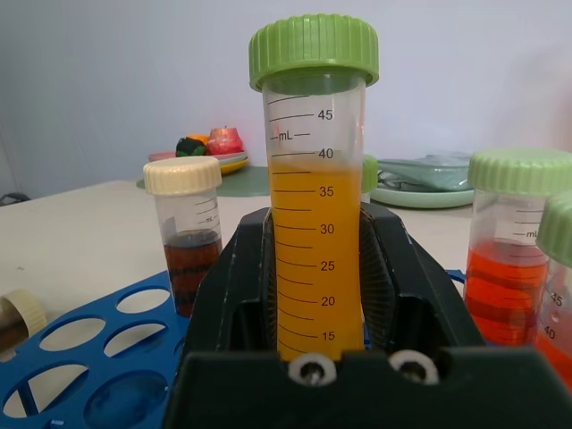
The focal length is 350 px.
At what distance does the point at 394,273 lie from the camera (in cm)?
6.8

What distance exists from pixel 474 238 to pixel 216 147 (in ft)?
2.054

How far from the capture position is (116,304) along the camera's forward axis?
0.194 m

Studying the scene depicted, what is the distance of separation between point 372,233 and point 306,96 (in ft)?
0.118

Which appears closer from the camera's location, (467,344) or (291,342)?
(467,344)

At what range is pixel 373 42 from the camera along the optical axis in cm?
8.4

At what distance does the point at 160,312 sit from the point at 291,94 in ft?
0.467

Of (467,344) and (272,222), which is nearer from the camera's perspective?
(467,344)

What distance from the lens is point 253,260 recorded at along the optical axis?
0.074 metres

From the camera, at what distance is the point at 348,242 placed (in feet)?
0.303

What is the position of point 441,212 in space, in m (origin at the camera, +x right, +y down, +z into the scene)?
(0.202, -0.002, 0.441)

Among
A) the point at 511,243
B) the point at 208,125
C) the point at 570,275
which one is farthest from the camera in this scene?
the point at 208,125

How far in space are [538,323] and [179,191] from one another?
14.3cm

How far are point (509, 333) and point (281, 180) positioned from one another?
0.123 m

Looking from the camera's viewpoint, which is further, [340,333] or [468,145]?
[468,145]

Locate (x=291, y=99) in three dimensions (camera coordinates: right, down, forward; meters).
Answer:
(0.003, -0.027, 0.084)

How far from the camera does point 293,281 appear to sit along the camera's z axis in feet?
0.310

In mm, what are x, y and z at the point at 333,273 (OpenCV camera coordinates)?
(14, 16, 93)

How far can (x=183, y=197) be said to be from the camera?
0.164 m

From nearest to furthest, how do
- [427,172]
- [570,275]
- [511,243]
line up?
[570,275] → [511,243] → [427,172]

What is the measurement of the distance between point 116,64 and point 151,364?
88.2 cm

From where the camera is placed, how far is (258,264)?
0.235 ft

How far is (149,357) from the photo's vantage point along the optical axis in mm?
145
